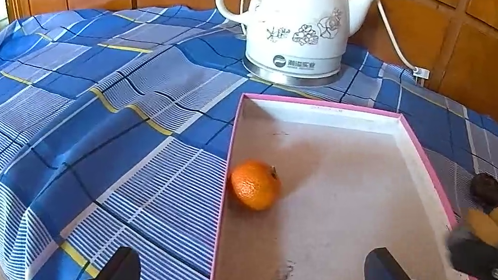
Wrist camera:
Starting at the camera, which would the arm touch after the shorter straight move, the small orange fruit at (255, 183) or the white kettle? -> the small orange fruit
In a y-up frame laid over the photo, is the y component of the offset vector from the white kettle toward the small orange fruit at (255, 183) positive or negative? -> negative
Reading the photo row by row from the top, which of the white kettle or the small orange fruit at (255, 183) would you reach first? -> the white kettle
